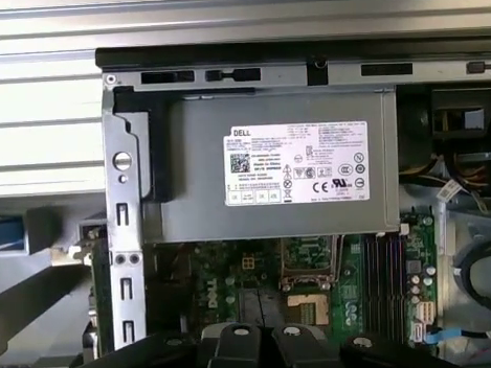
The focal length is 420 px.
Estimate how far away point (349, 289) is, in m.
0.371
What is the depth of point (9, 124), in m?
0.374
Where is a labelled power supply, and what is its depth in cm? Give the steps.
Position in the image: (281, 169)
Opposite edges: (170, 168), (395, 157)
Span in the image = sqrt((395 - 170)**2 + (168 - 157)**2) = 225 px
True span ~ 12.2 cm
Depth = focal length * true span / span in the image = 420 * 12.2 / 225 = 22.8 cm
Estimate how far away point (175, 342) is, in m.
0.113
